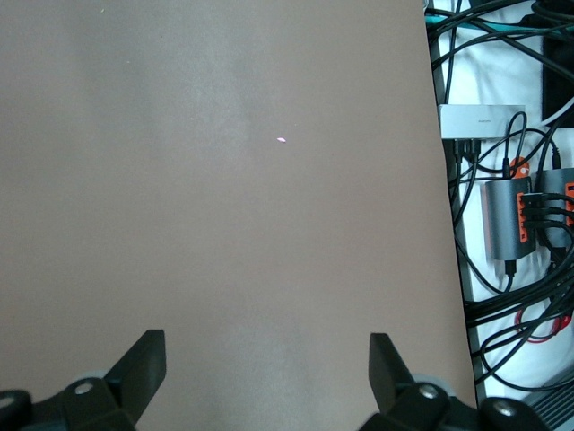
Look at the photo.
1. Point (218, 199) — depth?
a. 35.4 cm b. 71.5 cm c. 24.9 cm d. 50.3 cm
a
2. Estimate the depth separation of point (535, 400) relative to point (62, 31).
a. 5.6 cm b. 11.0 cm
b
3. Point (104, 250) farther than point (123, 395) by?
a. 4.7 cm b. 22.3 cm c. 10.3 cm
b
